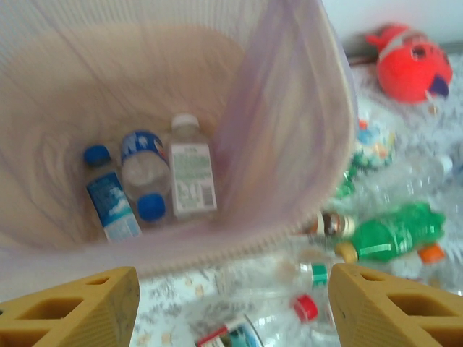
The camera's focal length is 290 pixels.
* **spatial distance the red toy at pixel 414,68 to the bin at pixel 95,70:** 45.4 centimetres
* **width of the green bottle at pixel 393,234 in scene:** 5.8 centimetres
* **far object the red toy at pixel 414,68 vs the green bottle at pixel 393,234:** the red toy
